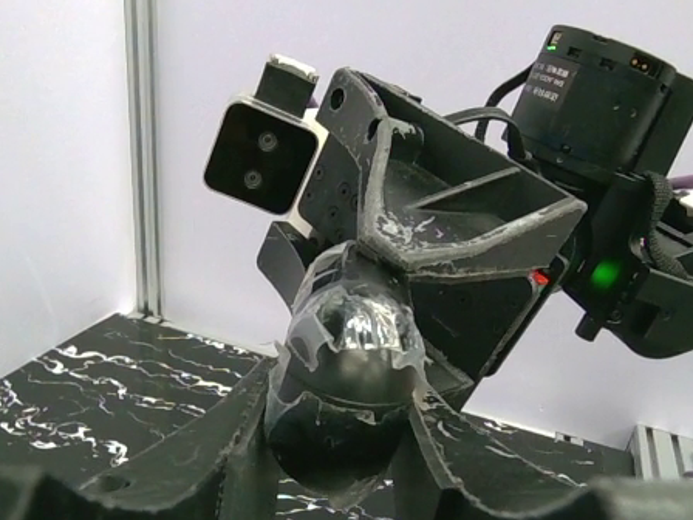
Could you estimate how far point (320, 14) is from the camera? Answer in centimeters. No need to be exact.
Somewhere near 74 cm.
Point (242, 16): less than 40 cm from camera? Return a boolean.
False
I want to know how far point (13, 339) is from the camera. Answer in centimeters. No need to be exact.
73 cm, roughly.
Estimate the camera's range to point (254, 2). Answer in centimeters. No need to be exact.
76 cm from the camera.
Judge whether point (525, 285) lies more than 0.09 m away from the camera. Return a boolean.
True
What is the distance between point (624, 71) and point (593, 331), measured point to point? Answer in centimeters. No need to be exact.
Close to 12 cm.
